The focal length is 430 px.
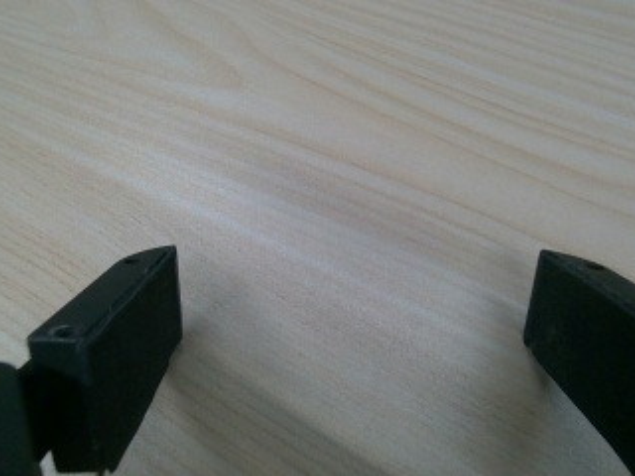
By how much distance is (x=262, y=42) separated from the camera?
15.4 cm

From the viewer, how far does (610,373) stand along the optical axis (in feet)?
0.23

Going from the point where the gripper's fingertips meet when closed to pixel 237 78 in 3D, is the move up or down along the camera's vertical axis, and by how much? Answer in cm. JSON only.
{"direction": "up", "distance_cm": 6.1}

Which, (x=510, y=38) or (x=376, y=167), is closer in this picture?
(x=376, y=167)

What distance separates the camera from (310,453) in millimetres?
96

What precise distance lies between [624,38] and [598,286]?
13.2cm

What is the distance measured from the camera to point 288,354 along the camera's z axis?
106 mm

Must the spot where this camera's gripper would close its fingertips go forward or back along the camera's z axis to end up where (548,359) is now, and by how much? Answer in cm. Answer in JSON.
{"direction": "back", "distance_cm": 2.7}

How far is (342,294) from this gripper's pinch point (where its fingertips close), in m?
0.008

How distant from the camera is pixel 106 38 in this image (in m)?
0.15

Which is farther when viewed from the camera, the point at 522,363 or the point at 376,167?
the point at 376,167

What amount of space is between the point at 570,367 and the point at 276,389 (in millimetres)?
61

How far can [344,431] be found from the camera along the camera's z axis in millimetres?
98

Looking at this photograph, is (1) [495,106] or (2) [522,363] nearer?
(2) [522,363]

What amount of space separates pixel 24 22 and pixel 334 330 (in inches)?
6.41

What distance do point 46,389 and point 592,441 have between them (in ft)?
0.36

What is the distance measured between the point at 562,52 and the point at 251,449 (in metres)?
0.16

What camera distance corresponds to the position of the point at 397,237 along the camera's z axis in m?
0.12

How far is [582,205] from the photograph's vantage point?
0.12m

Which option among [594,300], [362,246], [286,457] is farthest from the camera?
[362,246]

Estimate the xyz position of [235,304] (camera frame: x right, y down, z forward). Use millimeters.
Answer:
(-21, 17, 111)

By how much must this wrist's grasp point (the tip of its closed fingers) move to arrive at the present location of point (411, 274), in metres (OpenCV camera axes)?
(0.018, 0.003, 0.003)

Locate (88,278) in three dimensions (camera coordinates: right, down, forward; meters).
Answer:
(-0.061, 0.011, 0.114)

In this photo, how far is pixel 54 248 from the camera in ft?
0.39

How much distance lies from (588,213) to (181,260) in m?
0.12

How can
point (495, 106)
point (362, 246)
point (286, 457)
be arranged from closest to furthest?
1. point (286, 457)
2. point (362, 246)
3. point (495, 106)

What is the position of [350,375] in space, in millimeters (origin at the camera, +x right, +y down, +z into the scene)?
(8, 33, 104)
